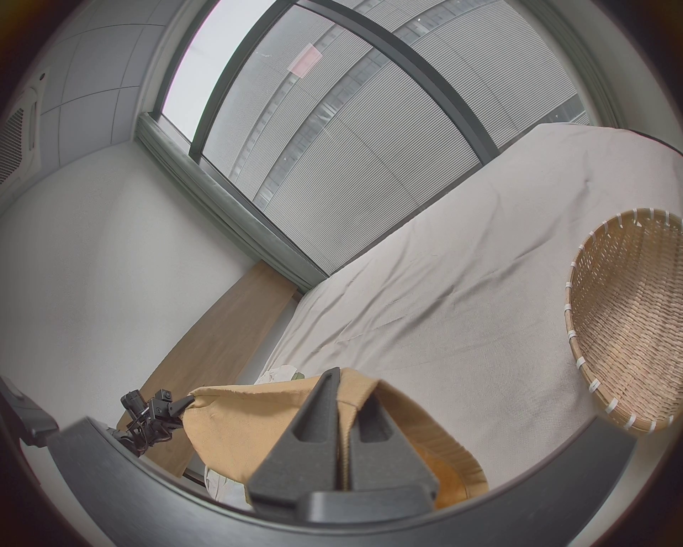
Seen from the camera, of pixel 293,365 and pixel 380,144 the further one is pixel 380,144.
Pixel 329,169 has a depth from the camera of 1104 mm.
The depth gap between pixel 433,252 and the farther pixel 388,266 is 201 mm.
Comparing pixel 285,297 with pixel 353,293, the object at greater depth is pixel 285,297.
From pixel 329,169 to pixel 293,365 it is 1147 mm.
